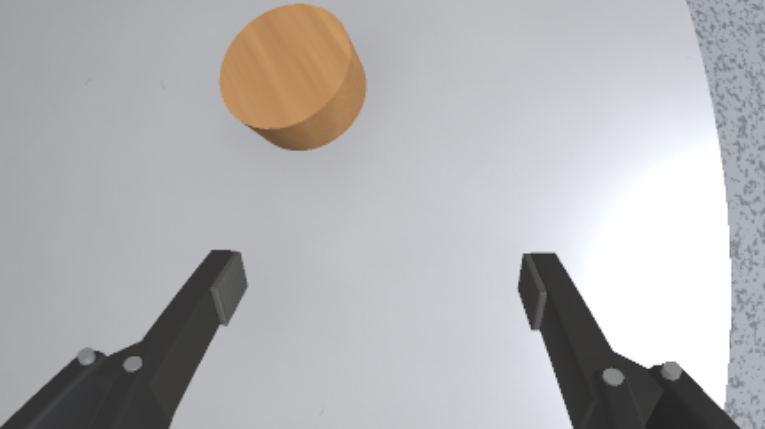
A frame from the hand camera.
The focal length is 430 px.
The fingertips will meet the cylinder located at (293, 77) after a gripper-frame move of 2.7 centimeters left, 5.6 centimeters up and 2.4 centimeters forward.
The gripper's vertical error to the spot at (70, 41), expressed in its own frame, is 8.4 centimeters up.
The spot at (70, 41) appears at a camera distance of 17.7 centimeters.
Centering the tool tip on the spot at (70, 41) calls for a sideways translation of 18.3 centimeters left.
